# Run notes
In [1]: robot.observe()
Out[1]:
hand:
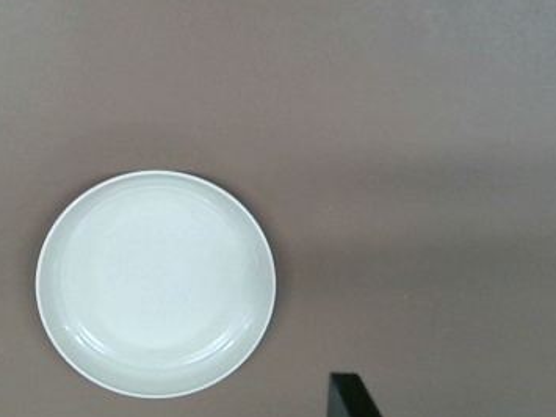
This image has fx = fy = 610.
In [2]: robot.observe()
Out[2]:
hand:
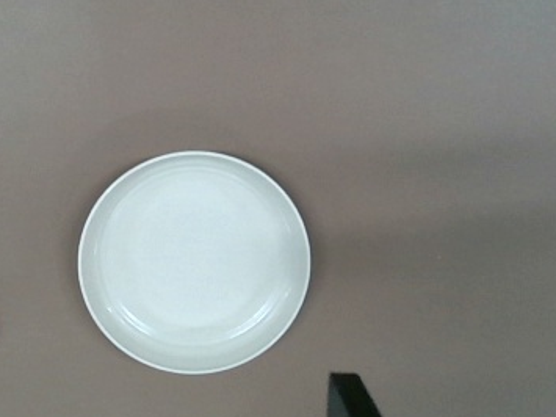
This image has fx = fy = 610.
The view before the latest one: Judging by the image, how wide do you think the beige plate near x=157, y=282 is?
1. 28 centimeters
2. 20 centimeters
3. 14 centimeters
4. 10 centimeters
2. 20 centimeters
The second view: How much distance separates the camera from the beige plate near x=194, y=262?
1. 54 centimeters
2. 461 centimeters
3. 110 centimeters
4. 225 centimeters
1. 54 centimeters
